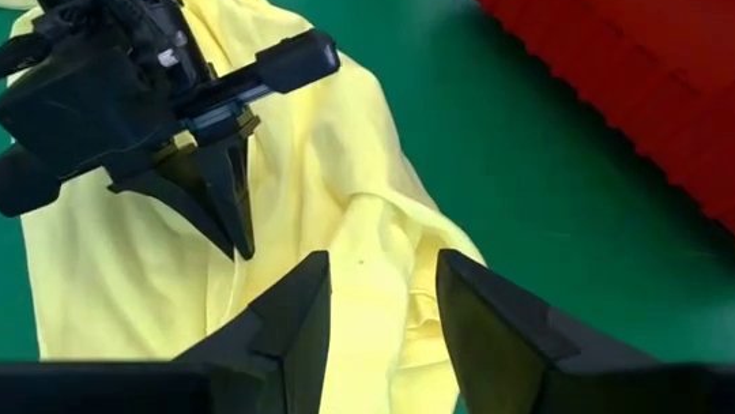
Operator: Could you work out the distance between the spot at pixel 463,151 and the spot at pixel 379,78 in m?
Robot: 0.100
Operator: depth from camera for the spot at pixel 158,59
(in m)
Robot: 0.171
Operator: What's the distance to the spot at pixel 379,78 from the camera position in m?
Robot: 0.393
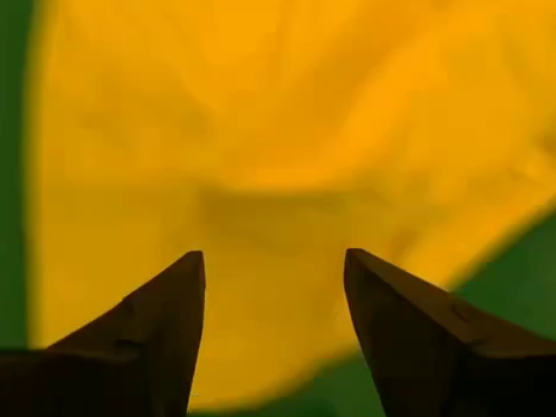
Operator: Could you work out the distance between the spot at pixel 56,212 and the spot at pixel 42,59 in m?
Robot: 0.056
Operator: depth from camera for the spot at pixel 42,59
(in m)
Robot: 0.132
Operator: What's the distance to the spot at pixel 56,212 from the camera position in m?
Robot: 0.136
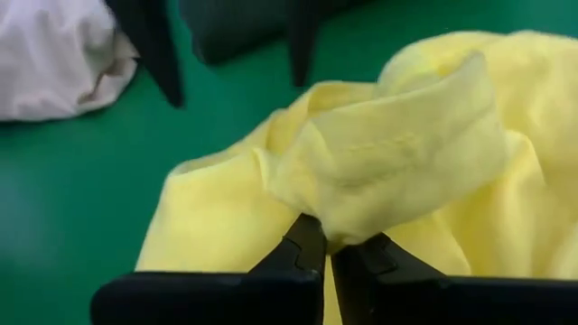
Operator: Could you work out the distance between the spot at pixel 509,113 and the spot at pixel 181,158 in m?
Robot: 0.196
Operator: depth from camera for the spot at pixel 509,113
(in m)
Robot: 0.139
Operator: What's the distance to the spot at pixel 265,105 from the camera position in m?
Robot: 0.212
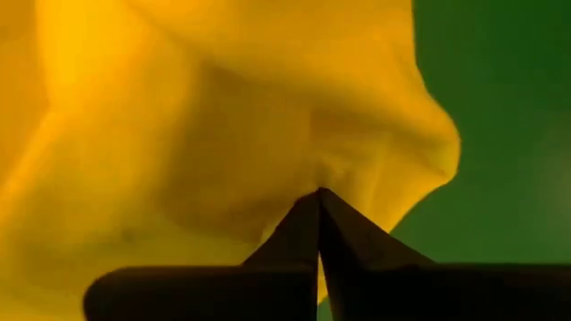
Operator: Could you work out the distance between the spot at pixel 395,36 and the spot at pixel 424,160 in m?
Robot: 0.049
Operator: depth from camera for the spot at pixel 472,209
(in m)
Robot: 0.130
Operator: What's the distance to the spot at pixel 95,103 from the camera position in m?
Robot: 0.093
